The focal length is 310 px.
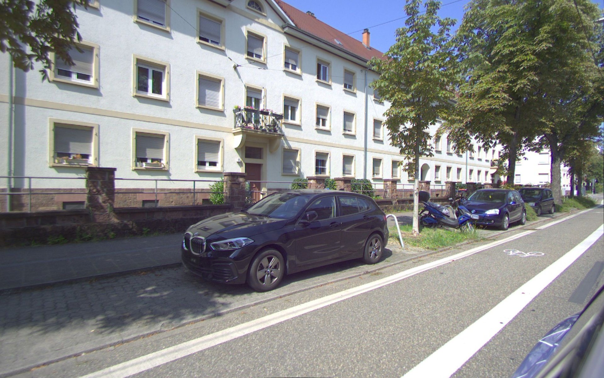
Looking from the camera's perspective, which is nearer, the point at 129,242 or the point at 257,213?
the point at 257,213

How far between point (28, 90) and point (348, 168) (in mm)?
17713

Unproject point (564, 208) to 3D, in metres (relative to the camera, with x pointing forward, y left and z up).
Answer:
(20.12, -17.20, -1.41)

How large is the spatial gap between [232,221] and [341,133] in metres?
18.0

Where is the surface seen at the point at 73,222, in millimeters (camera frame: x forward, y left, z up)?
(6946, 4992, -784)

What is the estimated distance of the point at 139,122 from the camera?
13370 mm

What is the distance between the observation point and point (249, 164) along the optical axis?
17.2 m

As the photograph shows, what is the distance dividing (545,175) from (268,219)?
185 feet

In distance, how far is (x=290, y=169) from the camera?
62.8 ft

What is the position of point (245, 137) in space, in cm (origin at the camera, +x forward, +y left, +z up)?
(1683, 281, 247)

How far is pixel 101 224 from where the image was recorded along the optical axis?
7.25 m

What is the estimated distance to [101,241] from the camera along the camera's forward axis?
6.95 metres

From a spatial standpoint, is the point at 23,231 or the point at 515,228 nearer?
the point at 23,231

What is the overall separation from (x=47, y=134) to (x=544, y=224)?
1993 centimetres

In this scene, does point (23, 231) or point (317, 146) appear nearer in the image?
point (23, 231)

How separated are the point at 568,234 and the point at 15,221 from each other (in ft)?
49.3

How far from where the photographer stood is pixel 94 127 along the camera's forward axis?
12261 mm

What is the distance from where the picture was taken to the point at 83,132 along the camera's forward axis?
1217 centimetres

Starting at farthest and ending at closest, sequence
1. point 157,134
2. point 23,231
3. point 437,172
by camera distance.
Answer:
point 437,172 → point 157,134 → point 23,231

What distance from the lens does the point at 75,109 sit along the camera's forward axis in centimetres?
1186

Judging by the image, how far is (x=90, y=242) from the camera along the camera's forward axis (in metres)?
6.82

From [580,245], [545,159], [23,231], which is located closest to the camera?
[23,231]

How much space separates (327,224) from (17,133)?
1185 centimetres
